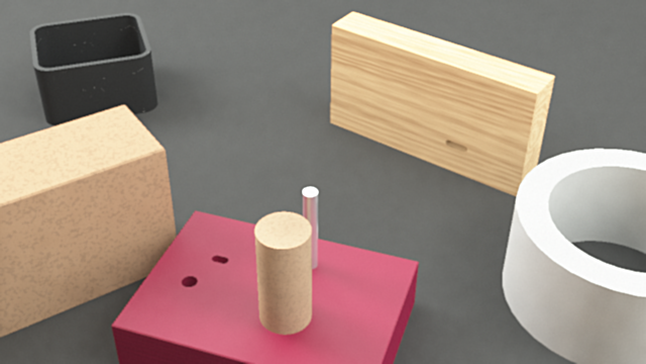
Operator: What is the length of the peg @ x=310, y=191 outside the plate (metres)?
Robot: Approx. 0.04 m.
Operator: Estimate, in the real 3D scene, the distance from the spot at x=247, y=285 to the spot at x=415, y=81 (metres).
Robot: Approx. 0.16 m.
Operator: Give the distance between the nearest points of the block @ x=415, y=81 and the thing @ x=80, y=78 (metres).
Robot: Approx. 0.11 m.
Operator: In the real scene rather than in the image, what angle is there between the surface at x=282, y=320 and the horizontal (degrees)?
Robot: Approx. 90 deg.
